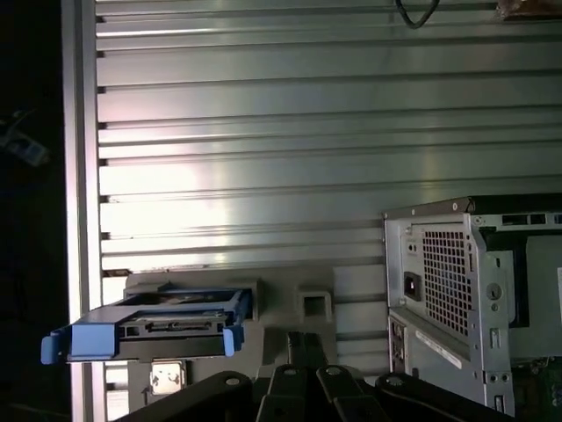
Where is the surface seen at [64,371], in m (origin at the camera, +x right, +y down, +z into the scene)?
(-0.741, 0.533, 1.174)

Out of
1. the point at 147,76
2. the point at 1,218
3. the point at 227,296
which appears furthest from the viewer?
the point at 1,218

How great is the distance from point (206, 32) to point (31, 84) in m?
1.152

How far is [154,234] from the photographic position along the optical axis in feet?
1.214

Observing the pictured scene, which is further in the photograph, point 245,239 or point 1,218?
point 1,218

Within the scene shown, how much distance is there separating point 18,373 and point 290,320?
1.282 m

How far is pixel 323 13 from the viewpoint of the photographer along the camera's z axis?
1.255 feet

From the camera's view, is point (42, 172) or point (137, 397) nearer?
point (137, 397)

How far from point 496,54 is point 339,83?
0.181 metres

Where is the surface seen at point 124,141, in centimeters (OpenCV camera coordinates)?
(-16.9, -8.0, 37.3)

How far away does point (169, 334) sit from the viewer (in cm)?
21.3

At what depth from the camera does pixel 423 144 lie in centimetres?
37.9

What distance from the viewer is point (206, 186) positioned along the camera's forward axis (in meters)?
0.373

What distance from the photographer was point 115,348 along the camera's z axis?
0.687 feet

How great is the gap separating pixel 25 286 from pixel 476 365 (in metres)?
1.385

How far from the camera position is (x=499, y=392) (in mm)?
198

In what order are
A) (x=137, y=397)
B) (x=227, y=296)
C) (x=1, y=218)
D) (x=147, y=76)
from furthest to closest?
(x=1, y=218) > (x=147, y=76) > (x=137, y=397) > (x=227, y=296)

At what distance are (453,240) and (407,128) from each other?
169 mm

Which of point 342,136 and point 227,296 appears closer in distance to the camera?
point 227,296

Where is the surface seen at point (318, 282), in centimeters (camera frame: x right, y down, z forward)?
(3.9, 7.1, 36.6)

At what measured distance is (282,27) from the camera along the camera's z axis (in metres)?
0.381

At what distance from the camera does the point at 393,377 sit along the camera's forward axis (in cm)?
10.9

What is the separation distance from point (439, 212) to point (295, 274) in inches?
6.64
